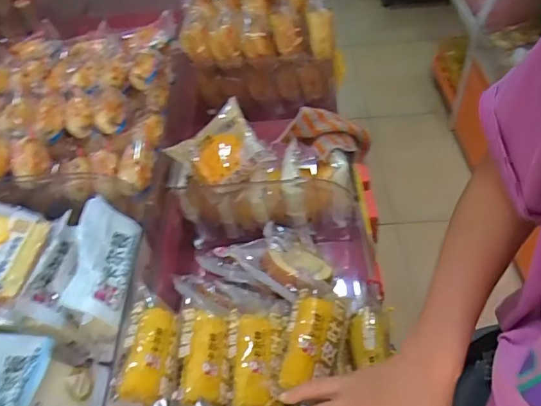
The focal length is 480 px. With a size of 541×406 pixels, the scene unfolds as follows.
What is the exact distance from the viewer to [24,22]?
0.95 metres

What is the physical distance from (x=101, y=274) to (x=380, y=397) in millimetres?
329

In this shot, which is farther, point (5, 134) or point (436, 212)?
point (436, 212)

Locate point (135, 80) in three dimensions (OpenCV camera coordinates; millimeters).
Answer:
(-207, -188, 738)

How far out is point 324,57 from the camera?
0.96 m

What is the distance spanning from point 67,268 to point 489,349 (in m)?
0.45

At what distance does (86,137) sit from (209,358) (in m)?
0.38

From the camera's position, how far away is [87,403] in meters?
0.55

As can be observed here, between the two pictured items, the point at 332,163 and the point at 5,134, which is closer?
the point at 5,134

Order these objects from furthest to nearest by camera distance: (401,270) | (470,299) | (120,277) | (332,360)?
(401,270) > (120,277) > (332,360) > (470,299)

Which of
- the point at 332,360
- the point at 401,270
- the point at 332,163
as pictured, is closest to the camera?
the point at 332,360

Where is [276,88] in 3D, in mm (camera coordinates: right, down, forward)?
(14, -237, 995)

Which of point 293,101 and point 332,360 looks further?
point 293,101

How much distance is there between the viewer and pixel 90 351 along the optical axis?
1.910 ft

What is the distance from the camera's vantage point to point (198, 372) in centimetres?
48.9

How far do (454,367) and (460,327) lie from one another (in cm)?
3.3

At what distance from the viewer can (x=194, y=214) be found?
0.78 metres

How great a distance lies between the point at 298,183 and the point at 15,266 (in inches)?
15.16

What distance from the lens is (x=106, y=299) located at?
1.742 feet

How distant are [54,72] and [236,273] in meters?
0.42

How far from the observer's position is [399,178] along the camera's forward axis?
6.081ft

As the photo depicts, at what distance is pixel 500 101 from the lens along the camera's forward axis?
0.41 m

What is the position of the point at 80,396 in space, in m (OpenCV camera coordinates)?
(-0.214, 0.217, 0.546)
